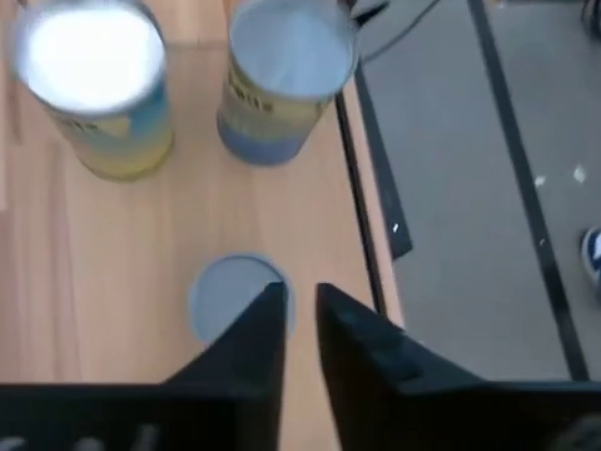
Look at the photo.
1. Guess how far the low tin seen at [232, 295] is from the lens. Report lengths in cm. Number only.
26.2
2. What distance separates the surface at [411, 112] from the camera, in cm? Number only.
144.5
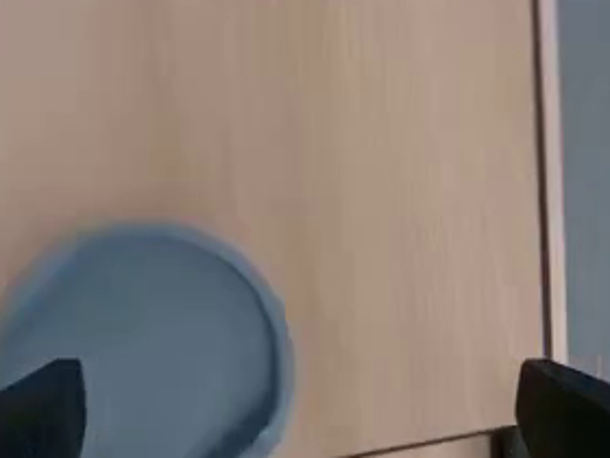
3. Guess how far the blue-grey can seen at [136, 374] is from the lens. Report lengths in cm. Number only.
14.2
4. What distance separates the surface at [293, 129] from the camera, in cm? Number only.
23.4
